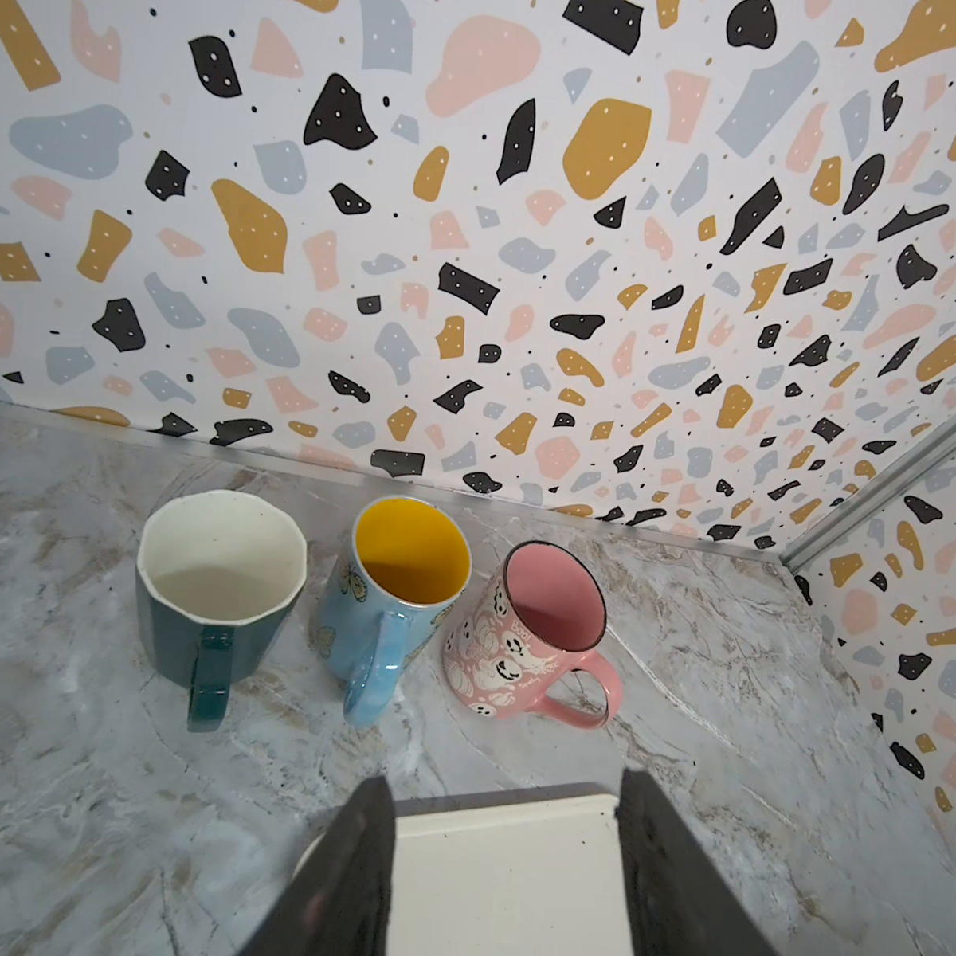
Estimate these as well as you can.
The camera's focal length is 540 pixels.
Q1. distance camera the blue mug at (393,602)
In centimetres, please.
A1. 32.5

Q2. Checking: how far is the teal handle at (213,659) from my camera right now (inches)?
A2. 10.8

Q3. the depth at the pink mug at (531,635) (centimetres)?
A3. 36.0

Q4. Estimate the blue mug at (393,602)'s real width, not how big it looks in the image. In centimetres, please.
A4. 7.5

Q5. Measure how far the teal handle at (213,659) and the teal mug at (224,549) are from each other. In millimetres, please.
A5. 84

